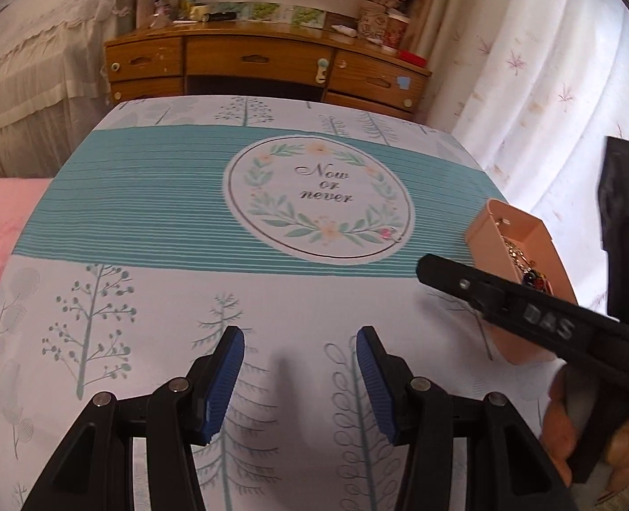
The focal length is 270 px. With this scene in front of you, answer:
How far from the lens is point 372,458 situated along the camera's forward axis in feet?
0.432

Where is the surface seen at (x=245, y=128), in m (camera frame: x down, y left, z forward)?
(-0.168, 0.089, 0.324)

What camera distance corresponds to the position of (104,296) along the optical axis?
15.5cm

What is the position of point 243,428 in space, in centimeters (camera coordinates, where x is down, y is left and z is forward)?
(10.0, 4.0, 13.1)

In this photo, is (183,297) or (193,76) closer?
(183,297)

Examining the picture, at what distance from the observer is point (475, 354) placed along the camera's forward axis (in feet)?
0.624

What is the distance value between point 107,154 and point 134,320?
9.38 inches

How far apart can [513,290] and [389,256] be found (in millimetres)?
117

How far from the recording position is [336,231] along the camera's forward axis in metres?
0.239

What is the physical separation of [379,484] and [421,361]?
0.094 m

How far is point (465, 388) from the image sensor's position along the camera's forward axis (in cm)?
17.0

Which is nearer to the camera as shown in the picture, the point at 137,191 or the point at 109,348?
the point at 109,348

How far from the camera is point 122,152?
25.5 cm

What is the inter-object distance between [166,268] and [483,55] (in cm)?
85.9

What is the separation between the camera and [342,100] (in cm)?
84.6

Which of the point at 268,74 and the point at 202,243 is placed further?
the point at 268,74

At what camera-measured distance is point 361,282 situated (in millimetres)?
212

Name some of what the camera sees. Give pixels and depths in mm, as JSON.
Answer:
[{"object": "table cover", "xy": [131, 227], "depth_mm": 196}, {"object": "wooden dresser", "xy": [264, 67], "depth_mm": 736}]
